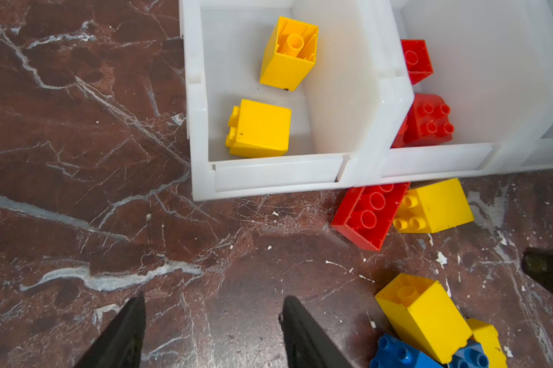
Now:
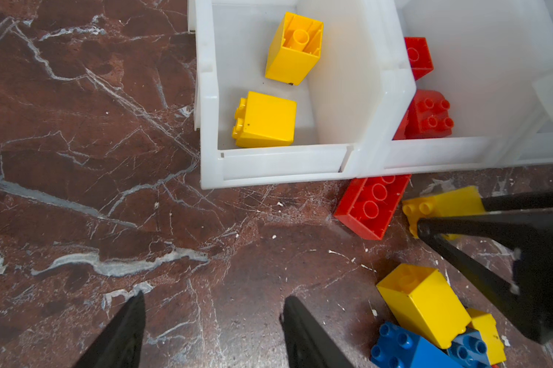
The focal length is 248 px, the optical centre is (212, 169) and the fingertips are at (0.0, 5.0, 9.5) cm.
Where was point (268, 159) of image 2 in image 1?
[261, 170]
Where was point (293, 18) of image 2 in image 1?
[287, 23]
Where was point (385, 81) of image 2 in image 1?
[382, 89]
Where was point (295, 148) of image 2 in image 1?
[288, 158]
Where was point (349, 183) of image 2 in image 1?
[346, 191]
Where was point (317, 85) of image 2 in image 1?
[313, 91]
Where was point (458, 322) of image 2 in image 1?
[458, 335]
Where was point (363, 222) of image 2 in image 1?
[360, 233]
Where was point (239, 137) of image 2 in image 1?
[232, 146]
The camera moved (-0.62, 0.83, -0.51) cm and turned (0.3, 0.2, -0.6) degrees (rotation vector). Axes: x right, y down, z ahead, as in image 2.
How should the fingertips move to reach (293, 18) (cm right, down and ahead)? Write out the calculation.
Same point in image 1: (287, 23)
Lens distortion: small
With the camera's turn undone = (287, 23) rotated by (-0.3, -0.2, 0.6) degrees = (287, 26)
Shift in y = 26 - 18 = 8 px, too small to triangulate
Depth by eye: about 19.4 cm
Right of the camera: about 6.3 cm
Down from the camera: about -11.1 cm
From the fingertips = (right, down, depth) - fingertips = (6.3, -11.1, 19.4) - (0.0, 5.0, 9.5) = (6.3, -16.1, 9.9) cm
Between the fingers? no
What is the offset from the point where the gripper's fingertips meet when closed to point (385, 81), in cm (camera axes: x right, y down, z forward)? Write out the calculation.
Same point in image 1: (382, 89)
Lens distortion: small
With the camera's turn undone = (382, 89) rotated by (-0.3, -0.2, 0.6) degrees = (381, 92)
Shift in y = 92 - 81 = 11 px
Pixels from centre = 92 - 169 = -77 px
Depth = (focal length * move down - pixels from centre * move ahead) / shift = (248 * 0.83 - (-77) * (-0.51)) / 11 = (205.84 - 39.27) / 11 = 166.57 / 11 = 15.1 cm
Right of the camera: about 10.6 cm
Down from the camera: about -5.1 cm
From the fingertips = (right, down, depth) - fingertips = (10.6, -5.1, 15.1) - (0.0, 5.0, 9.5) = (10.6, -10.1, 5.6) cm
Between the fingers? no
